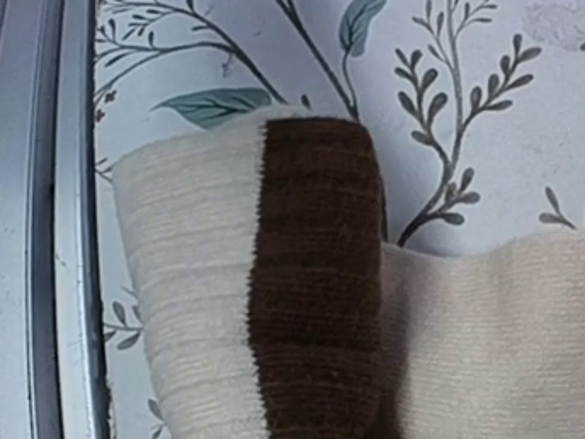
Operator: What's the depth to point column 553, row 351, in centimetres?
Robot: About 9.3 cm.
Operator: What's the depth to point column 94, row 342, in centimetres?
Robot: About 13.1 cm.
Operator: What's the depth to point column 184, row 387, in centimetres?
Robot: About 7.9 cm.
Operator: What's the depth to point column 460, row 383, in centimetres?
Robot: About 9.6 cm.
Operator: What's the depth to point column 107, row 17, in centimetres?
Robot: About 17.8 cm.
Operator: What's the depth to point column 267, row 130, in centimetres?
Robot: About 9.4 cm.
